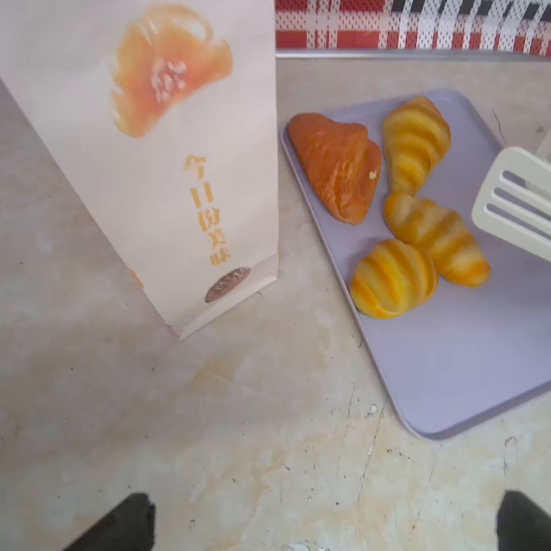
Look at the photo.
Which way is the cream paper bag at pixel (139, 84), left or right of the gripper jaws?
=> For the cream paper bag at pixel (139, 84), it's left.
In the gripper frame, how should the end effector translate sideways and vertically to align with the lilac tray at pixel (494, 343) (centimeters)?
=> The alignment correction needed for the lilac tray at pixel (494, 343) in the gripper's frame is 17.2 cm right and 9.8 cm down.
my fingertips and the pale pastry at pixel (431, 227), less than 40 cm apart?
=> Yes
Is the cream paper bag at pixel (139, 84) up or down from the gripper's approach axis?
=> To aim directly at the cream paper bag at pixel (139, 84), the end effector must shift, in its own frame, up.
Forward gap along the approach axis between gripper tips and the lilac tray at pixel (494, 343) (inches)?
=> Something like 9.5 in.
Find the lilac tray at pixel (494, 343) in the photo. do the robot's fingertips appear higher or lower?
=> The robot's fingertips are lower in the photo.
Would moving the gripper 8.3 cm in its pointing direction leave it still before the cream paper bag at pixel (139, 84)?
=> Yes
